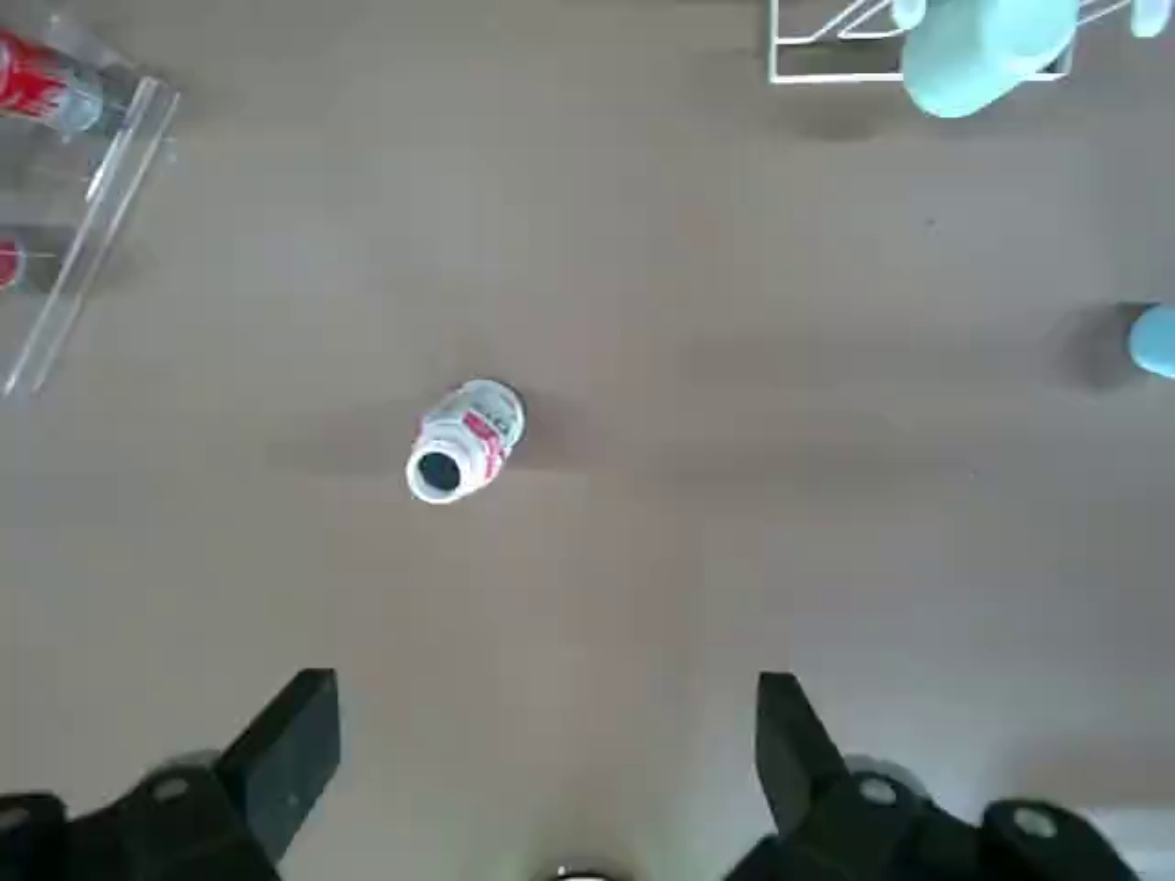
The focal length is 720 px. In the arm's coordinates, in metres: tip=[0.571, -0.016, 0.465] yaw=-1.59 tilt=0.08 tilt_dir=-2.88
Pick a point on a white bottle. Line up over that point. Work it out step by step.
White bottle: at (470, 432)
Spot straight below the gripper: (578, 400)
Gap right in the picture ≈ -0.067 m
Gap up in the picture ≈ 0.002 m
Picture right, in the arm's axes = (cos(yaw), sin(yaw)) = (cos(-1.59), sin(-1.59)) = (-0.019, -1.000)
Picture up, in the arm's axes = (-sin(yaw), cos(yaw)) = (1.000, -0.019)
Move = gap right · picture right + gap up · picture up = -0.067 · (-0.019, -1.000) + 0.002 · (1.000, -0.019) = (0.003, 0.067) m
Goal = tip + move = (0.571, -0.016) + (0.003, 0.067) = (0.574, 0.051) m
Distance to move = √(0.003² + 0.067²) = 0.067 m
Lined up to begin with (within 0.02 m)? 0.067 ≥ 0.02, so no
